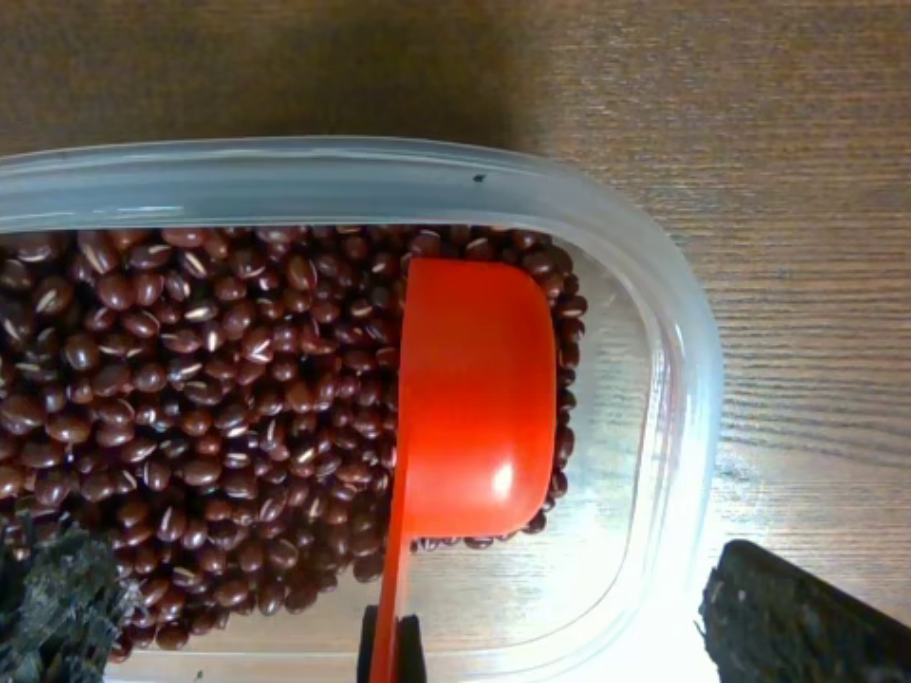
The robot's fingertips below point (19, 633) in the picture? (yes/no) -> No.
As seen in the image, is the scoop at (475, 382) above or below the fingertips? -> Above.
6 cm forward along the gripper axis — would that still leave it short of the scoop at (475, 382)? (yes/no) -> No.
